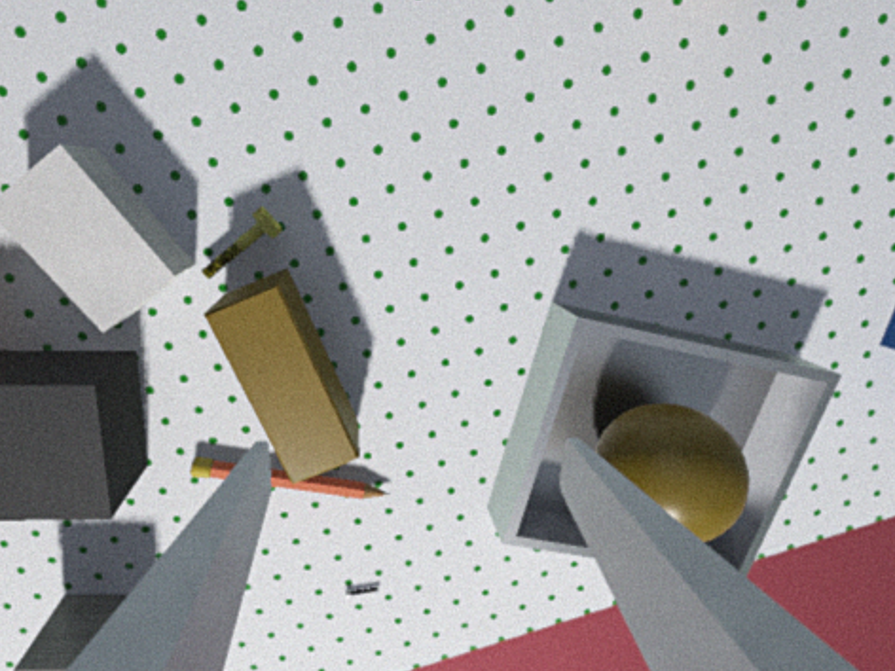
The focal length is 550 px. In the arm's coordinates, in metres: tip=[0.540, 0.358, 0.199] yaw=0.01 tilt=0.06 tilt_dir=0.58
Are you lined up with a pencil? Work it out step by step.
Pencil: pixel (279, 480)
Spot straight below the gripper: (380, 317)
Offset right in the picture ≈ -0.054 m
Offset up in the picture ≈ -0.084 m
Picture right, in the arm's axes = (cos(yaw), sin(yaw)) = (cos(0.01), sin(0.01)) = (1.000, 0.010)
Picture up, in the arm's axes = (-sin(yaw), cos(yaw)) = (-0.010, 1.000)
Move = offset right · picture right + offset up · picture up = -0.054 · (1.000, 0.010) + (-0.084) · (-0.010, 1.000) = (-0.053, -0.085) m
New position = tip + move = (0.540, 0.358) + (-0.053, -0.085) = (0.487, 0.273) m
Distance to move = √((-0.053)² + (-0.085)²) = 0.100 m
Lined up (within 0.02 m)? 0.100 ≥ 0.02, so no
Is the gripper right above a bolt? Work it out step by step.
Bolt: pixel (245, 241)
Spot straight below the gripper: (380, 317)
Offset right in the picture ≈ -0.062 m
Offset up in the picture ≈ 0.039 m
Picture right, in the arm's axes = (cos(yaw), sin(yaw)) = (cos(0.01), sin(0.01)) = (1.000, 0.010)
Picture up, in the arm's axes = (-sin(yaw), cos(yaw)) = (-0.010, 1.000)
Move = offset right · picture right + offset up · picture up = -0.062 · (1.000, 0.010) + 0.039 · (-0.010, 1.000) = (-0.062, 0.038) m
New position = tip + move = (0.540, 0.358) + (-0.062, 0.038) = (0.478, 0.396) m
Distance to move = √((-0.062)² + 0.038²) = 0.073 m
Lined up (within 0.02 m)? 0.073 ≥ 0.02, so no
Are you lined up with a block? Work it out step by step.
Block: pixel (287, 376)
Spot straight below the gripper: (380, 317)
Offset right in the picture ≈ -0.043 m
Offset up in the picture ≈ -0.015 m
Picture right, in the arm's axes = (cos(yaw), sin(yaw)) = (cos(0.01), sin(0.01)) = (1.000, 0.010)
Picture up, in the arm's axes = (-sin(yaw), cos(yaw)) = (-0.010, 1.000)
Move = offset right · picture right + offset up · picture up = -0.043 · (1.000, 0.010) + (-0.015) · (-0.010, 1.000) = (-0.043, -0.015) m
New position = tip + move = (0.540, 0.358) + (-0.043, -0.015) = (0.497, 0.343) m
Distance to move = √((-0.043)² + (-0.015)²) = 0.046 m
Lined up (within 0.02 m)? 0.046 ≥ 0.02, so no
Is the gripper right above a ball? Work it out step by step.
Ball: pixel (681, 465)
Spot straight below the gripper: (380, 317)
Offset right in the picture ≈ 0.125 m
Offset up in the picture ≈ -0.053 m
Picture right, in the arm's axes = (cos(yaw), sin(yaw)) = (cos(0.01), sin(0.01)) = (1.000, 0.010)
Picture up, in the arm's axes = (-sin(yaw), cos(yaw)) = (-0.010, 1.000)
Move = offset right · picture right + offset up · picture up = 0.125 · (1.000, 0.010) + (-0.053) · (-0.010, 1.000) = (0.126, -0.052) m
New position = tip + move = (0.540, 0.358) + (0.126, -0.052) = (0.666, 0.306) m
Distance to move = √(0.126² + (-0.052)²) = 0.136 m
Lined up (within 0.02 m)? 0.136 ≥ 0.02, so no
